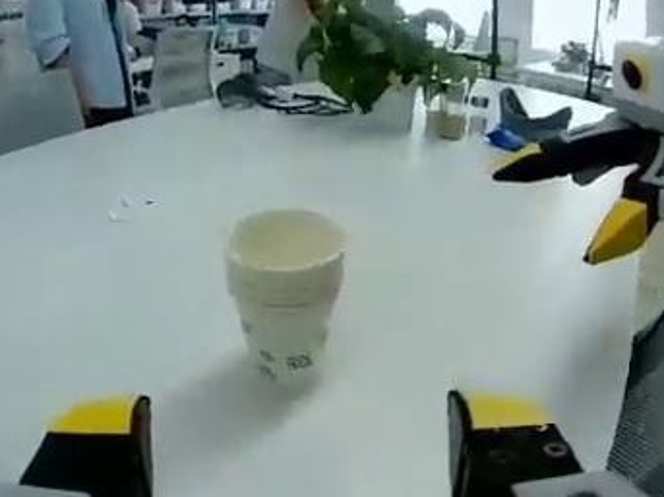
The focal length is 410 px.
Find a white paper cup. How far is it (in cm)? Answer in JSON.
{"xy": [285, 254], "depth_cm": 26.0}
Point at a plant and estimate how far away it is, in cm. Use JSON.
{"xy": [368, 53], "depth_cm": 75.6}
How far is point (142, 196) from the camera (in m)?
0.59
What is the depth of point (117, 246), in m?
0.45
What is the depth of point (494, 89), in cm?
155.1
